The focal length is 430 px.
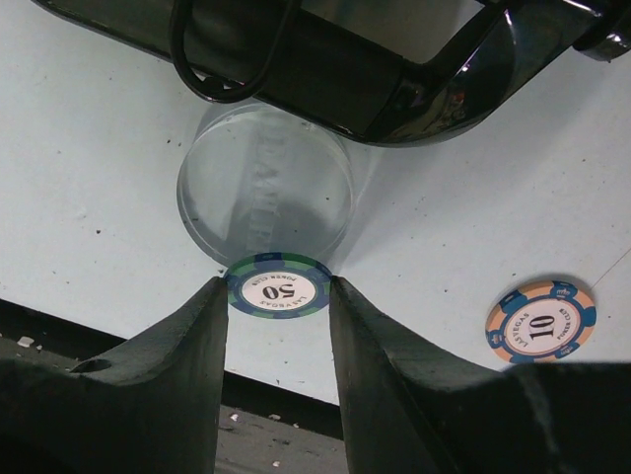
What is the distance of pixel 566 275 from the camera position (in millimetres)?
163

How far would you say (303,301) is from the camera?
152 millimetres

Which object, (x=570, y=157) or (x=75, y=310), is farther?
(x=75, y=310)

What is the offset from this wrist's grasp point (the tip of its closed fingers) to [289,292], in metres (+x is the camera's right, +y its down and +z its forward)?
(0.004, 0.002, 0.000)

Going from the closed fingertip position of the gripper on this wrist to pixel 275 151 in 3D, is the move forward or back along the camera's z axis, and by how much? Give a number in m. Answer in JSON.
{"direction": "back", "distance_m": 0.018}

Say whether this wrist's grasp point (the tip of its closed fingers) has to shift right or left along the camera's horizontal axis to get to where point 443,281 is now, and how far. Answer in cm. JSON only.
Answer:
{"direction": "right", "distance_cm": 6.0}

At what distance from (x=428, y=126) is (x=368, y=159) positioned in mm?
28

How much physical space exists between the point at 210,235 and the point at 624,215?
0.14m

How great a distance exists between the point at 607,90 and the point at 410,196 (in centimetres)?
6.3

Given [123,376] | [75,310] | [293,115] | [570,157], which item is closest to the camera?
[123,376]

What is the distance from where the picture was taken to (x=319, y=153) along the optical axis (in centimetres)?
13.1

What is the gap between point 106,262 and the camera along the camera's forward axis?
0.15 meters

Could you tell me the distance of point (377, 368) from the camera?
0.256ft

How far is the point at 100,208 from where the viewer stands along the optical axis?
5.62 inches

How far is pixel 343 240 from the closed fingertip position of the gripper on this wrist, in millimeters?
28

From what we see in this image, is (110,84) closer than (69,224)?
Yes

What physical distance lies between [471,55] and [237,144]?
0.07 m

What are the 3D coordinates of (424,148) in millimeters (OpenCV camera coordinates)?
(34, -28, 138)

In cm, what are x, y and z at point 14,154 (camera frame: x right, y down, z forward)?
(-10.0, -2.7, 13.2)

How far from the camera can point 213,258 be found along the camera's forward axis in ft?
0.47

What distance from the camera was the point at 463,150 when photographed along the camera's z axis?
0.14 meters

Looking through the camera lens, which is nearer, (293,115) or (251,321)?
(293,115)

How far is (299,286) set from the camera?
147mm

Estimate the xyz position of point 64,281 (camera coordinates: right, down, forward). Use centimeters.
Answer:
(-9.8, 1.7, 15.7)

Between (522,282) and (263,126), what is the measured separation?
11.1 centimetres

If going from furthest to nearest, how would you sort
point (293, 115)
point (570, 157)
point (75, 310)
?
1. point (75, 310)
2. point (570, 157)
3. point (293, 115)
